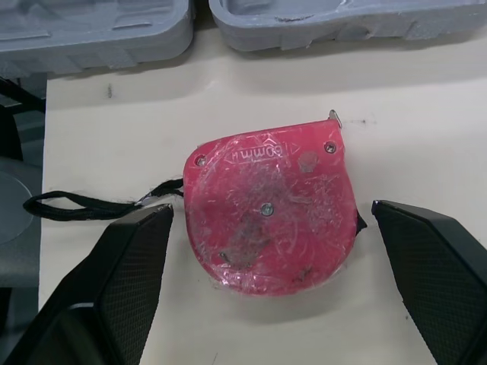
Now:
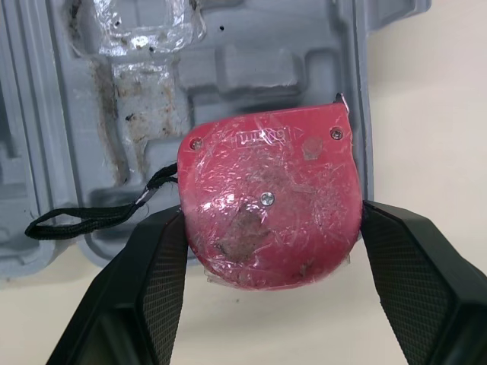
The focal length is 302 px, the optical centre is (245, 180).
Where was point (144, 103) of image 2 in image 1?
out of view
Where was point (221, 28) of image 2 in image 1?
out of view
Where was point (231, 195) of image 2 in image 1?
moved
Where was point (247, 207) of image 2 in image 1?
moved
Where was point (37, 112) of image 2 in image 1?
out of view
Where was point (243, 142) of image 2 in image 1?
moved
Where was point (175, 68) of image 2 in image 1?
out of view
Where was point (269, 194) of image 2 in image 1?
moved
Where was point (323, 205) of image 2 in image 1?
moved
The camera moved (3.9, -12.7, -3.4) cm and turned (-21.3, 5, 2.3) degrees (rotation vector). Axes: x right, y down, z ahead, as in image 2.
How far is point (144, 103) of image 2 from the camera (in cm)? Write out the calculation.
Same point in image 1: out of view, so can't triangulate
Depth ≈ 12.9 cm
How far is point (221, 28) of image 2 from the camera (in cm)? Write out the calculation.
Same point in image 1: out of view, so can't triangulate
Depth ≈ 12.5 cm
